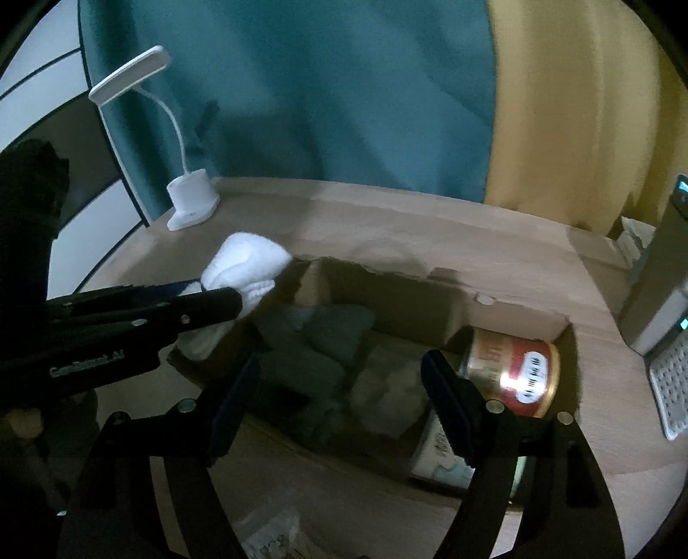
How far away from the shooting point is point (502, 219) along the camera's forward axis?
0.321 meters

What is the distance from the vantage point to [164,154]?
0.482 meters

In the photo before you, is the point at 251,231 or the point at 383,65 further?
the point at 251,231

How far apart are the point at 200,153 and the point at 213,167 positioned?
51 mm

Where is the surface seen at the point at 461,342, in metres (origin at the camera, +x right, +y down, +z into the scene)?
(0.091, 0.045, 0.182)

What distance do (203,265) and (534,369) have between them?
15.14 inches

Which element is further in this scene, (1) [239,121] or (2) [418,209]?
(1) [239,121]

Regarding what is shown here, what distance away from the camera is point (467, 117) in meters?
0.269

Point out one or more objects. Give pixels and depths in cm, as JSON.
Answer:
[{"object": "light wooden table", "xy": [387, 224], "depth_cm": 34.4}, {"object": "open cardboard box", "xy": [508, 316], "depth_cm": 14.9}, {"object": "white desk lamp", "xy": [191, 201], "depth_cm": 42.5}]

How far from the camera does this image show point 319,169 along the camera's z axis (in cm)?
44.8

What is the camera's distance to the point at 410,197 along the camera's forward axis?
1.273ft

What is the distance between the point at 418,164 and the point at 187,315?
36.8 cm

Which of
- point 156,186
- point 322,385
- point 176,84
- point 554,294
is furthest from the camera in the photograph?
point 156,186

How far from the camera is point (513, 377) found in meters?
0.122

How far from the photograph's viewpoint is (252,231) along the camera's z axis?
1.237 ft

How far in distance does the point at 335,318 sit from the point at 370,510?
14.3cm

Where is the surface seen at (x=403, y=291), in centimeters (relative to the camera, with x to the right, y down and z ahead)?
(4.4, 0.6, 18.0)

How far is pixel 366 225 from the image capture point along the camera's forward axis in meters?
0.349
